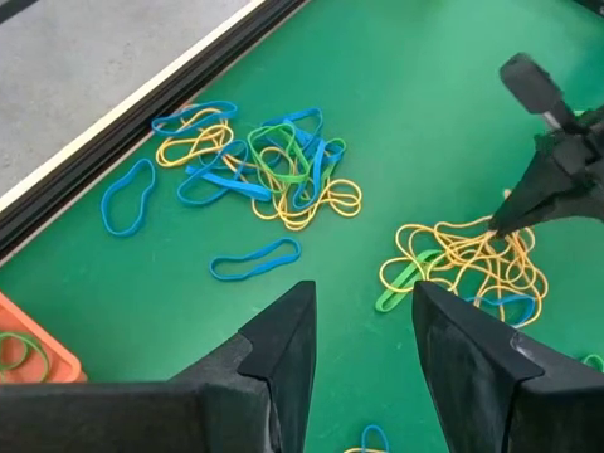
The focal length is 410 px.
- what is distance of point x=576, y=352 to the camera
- roughly 13.3 inches
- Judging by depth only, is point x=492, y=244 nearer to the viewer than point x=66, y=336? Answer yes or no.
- no
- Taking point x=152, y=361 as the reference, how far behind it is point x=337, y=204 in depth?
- roughly 2.5 inches
